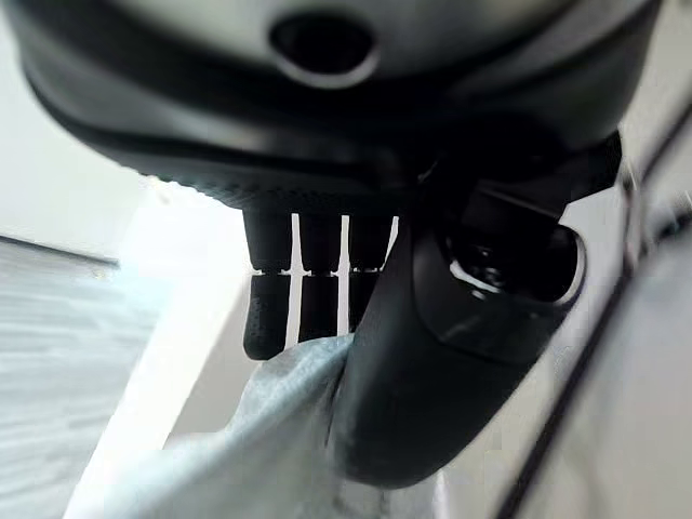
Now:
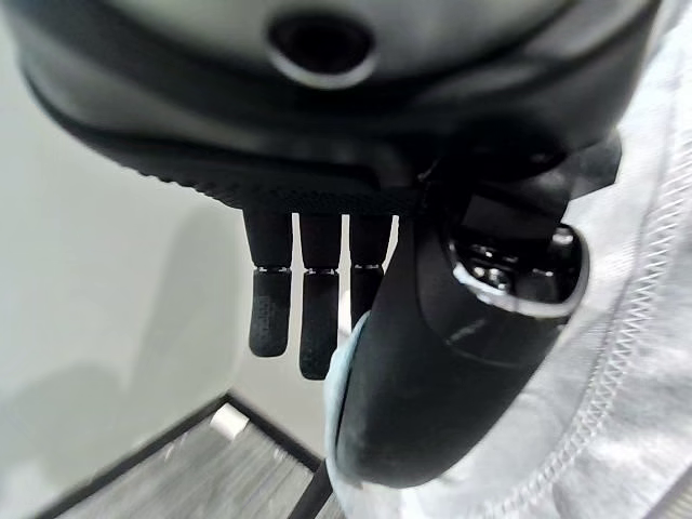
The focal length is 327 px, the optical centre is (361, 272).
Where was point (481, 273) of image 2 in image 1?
on the gripper
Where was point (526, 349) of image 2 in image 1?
on the gripper
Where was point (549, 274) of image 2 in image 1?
on the gripper
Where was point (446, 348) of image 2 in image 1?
on the gripper
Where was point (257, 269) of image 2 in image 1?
on the gripper
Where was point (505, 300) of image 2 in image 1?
moved
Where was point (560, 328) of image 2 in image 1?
on the gripper
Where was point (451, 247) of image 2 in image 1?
on the gripper
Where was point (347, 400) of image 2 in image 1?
on the gripper
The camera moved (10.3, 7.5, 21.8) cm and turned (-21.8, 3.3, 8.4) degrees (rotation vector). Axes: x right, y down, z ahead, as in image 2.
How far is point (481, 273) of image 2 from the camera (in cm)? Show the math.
Same point in image 1: it moves with the camera, so can't triangulate
Depth ≈ 6.0 cm
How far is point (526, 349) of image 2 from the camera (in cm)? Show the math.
Same point in image 1: it moves with the camera, so can't triangulate
Depth ≈ 6.2 cm
